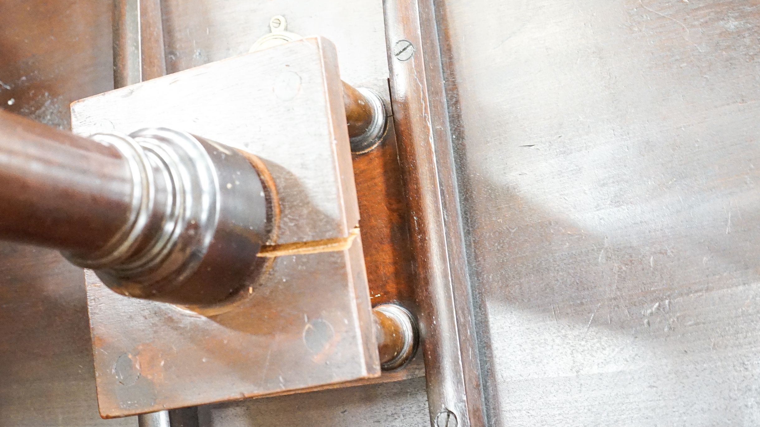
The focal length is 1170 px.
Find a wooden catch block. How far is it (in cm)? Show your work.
Position in the image: (302, 273)
Edge pixels: (221, 399), (280, 47)
Apparent size = √((280 − 221)² + (399 − 47)²) = 357 px
Physical size ≈ 20.0 cm
Depth = focal length × physical size / apparent size = 1170 × 20.0 / 357 = 65.5 cm
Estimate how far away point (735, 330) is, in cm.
71.1
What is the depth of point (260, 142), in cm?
65.9
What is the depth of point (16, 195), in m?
0.527
